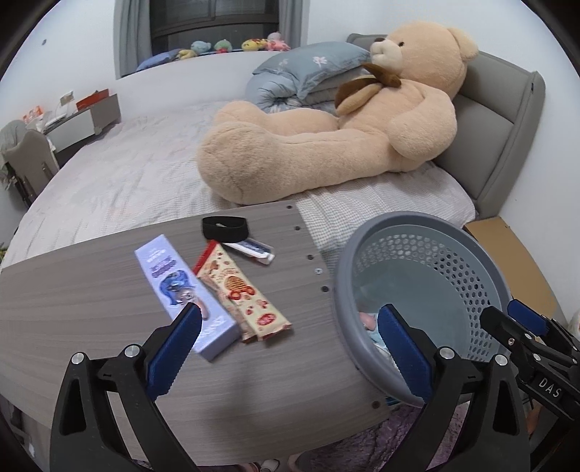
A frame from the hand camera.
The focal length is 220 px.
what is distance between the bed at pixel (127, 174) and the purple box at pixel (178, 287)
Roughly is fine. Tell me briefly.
About 26 in.
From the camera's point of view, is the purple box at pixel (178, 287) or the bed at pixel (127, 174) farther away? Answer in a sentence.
It's the bed.
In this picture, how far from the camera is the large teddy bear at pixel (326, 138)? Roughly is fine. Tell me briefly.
Looks like 20 in.
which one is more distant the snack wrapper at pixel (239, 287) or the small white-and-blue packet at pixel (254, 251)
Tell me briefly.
The small white-and-blue packet.
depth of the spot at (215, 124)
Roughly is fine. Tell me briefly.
23 in.
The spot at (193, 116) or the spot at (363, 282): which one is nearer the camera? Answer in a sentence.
It looks like the spot at (363, 282) is nearer.
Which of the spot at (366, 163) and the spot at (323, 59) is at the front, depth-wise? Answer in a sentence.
The spot at (366, 163) sits closer.
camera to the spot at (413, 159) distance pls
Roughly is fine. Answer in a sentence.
I'd say 19 in.
